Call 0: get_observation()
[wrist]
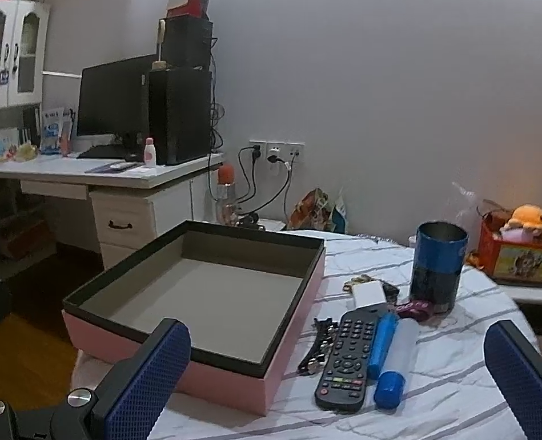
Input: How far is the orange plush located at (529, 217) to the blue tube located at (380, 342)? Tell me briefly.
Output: roughly 109.1 centimeters
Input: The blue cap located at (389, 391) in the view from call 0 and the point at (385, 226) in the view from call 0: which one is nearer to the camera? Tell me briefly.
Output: Closer: the blue cap located at (389, 391) in the view from call 0
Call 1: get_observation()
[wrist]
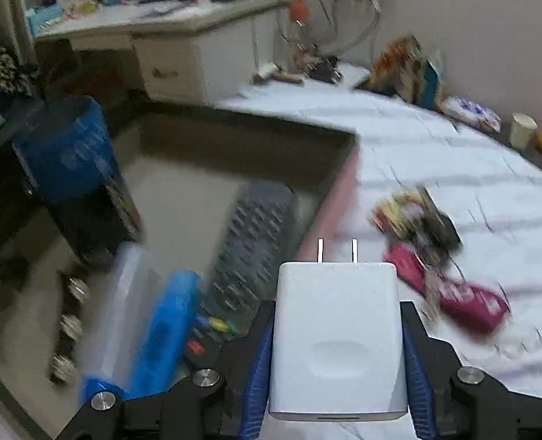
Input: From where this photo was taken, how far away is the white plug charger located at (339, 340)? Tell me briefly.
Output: It's 10.1 centimeters away.
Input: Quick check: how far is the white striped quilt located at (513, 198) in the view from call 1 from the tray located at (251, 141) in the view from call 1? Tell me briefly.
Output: They're about 25.2 centimeters apart.
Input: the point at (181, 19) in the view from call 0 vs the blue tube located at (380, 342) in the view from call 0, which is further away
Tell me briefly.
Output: The more distant is the point at (181, 19) in the view from call 0.
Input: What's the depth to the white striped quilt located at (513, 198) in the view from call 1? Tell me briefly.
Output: The depth is 27.0 centimeters.
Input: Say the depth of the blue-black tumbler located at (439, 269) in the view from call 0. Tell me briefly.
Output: Its depth is about 38.5 centimeters.
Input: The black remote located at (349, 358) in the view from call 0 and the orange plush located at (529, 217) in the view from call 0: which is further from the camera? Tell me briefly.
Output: That's the orange plush.
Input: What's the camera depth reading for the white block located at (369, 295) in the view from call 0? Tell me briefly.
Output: 42.1 centimeters or so.
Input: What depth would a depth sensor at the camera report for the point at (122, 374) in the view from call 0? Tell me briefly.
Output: Looks like 8.2 centimeters.
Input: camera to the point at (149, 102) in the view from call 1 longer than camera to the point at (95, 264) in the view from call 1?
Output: Yes.
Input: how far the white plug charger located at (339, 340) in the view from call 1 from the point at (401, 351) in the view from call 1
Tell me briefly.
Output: About 1.9 centimeters.
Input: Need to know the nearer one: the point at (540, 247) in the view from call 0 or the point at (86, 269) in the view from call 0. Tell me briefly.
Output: the point at (540, 247) in the view from call 0
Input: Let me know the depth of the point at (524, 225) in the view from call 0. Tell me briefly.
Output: Approximately 102.9 centimeters.
